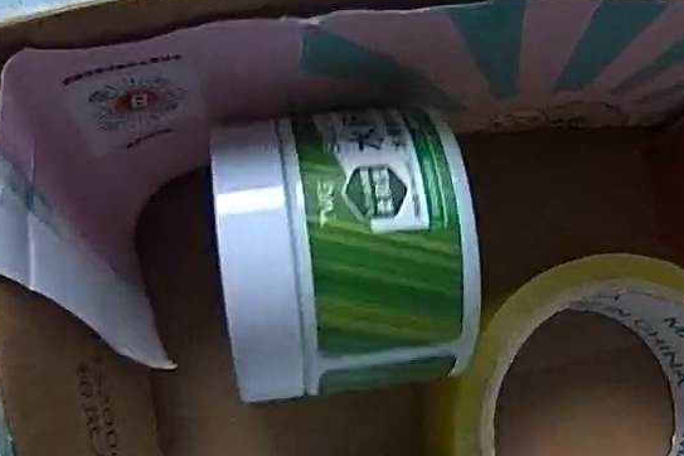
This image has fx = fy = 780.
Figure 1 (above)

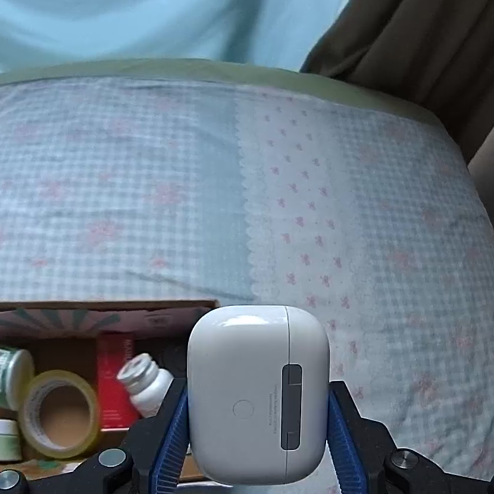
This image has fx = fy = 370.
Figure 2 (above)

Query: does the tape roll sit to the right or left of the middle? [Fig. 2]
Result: Left.
